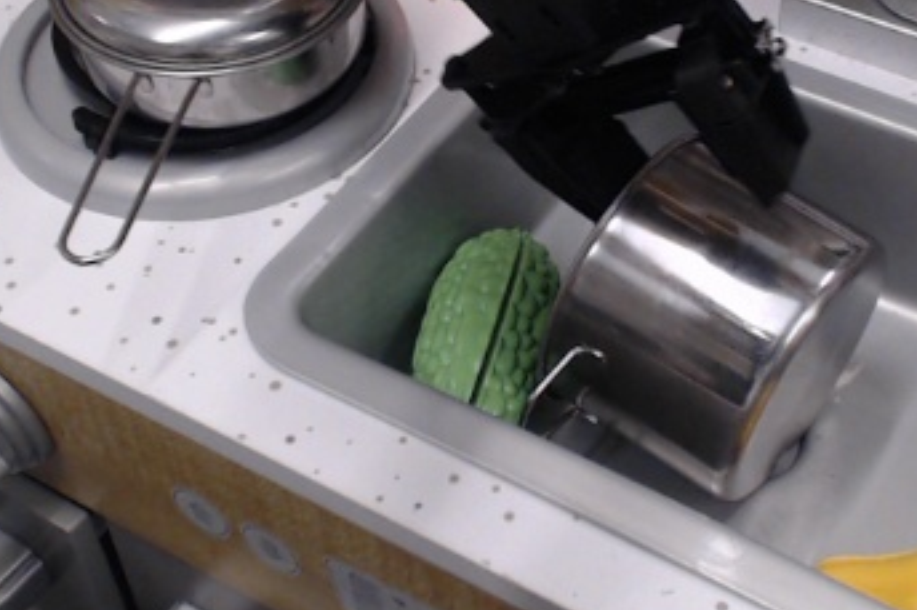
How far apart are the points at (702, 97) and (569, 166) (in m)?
0.065
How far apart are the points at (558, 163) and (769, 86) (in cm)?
6.5
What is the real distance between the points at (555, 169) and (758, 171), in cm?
6.2
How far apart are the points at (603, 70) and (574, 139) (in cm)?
3.4
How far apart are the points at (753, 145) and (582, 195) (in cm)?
6.6
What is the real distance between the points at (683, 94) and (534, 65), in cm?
4.3
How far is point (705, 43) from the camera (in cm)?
40.4
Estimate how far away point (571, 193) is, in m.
0.464
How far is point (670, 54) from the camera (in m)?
0.424
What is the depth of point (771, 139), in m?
0.433
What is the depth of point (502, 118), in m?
0.448
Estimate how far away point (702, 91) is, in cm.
40.5
